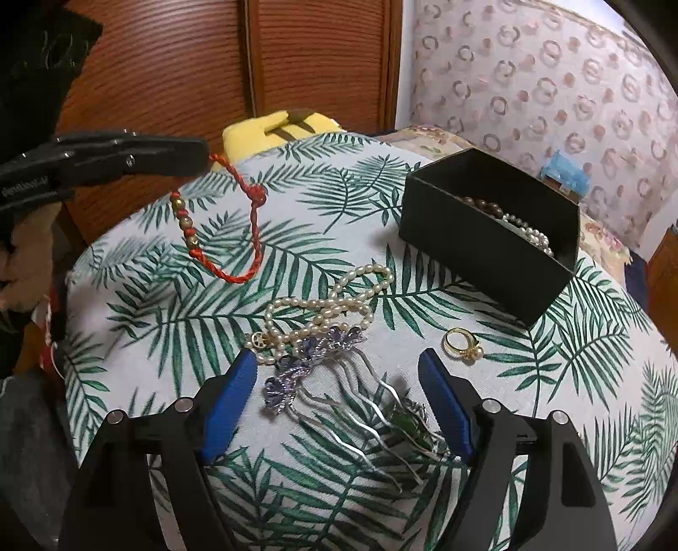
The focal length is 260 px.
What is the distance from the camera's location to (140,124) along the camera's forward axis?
0.483m

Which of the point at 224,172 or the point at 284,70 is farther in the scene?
the point at 284,70

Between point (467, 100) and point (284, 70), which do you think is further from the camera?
point (467, 100)

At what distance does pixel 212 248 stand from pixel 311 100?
3.072 feet

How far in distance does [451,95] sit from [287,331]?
2237 millimetres

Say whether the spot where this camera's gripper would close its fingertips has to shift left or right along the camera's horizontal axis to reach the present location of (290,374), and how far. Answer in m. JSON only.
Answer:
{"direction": "left", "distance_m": 0.025}

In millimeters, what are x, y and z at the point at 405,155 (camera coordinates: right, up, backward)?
(93, 178, -318)

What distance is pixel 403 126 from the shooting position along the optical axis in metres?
2.004

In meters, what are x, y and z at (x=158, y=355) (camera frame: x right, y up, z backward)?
(-0.119, -0.046, -0.140)

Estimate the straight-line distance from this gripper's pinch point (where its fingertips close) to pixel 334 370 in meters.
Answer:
0.012

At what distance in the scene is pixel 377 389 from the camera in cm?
12.9

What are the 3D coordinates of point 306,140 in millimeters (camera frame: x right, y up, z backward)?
(-50, 233, -370)

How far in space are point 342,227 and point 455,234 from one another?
3.73 inches

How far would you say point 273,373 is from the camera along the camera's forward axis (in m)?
0.136

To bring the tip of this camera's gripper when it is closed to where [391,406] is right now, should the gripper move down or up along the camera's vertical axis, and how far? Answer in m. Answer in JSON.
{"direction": "down", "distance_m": 0.026}

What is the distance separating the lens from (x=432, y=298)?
16.7 cm

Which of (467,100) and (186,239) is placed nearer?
(186,239)

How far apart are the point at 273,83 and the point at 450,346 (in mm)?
953

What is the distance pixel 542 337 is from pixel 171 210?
1.246ft

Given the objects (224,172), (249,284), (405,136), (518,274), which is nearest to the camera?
(518,274)

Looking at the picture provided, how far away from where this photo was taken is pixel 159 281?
0.597 feet

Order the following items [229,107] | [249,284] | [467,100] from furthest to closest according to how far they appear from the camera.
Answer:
[467,100], [229,107], [249,284]

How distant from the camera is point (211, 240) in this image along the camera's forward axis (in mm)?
212

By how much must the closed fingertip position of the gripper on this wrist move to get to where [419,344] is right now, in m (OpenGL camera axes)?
(0.047, 0.002, -0.016)

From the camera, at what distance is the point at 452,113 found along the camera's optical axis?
63.10 inches

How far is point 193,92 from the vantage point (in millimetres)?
543

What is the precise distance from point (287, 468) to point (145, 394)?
10.0 cm
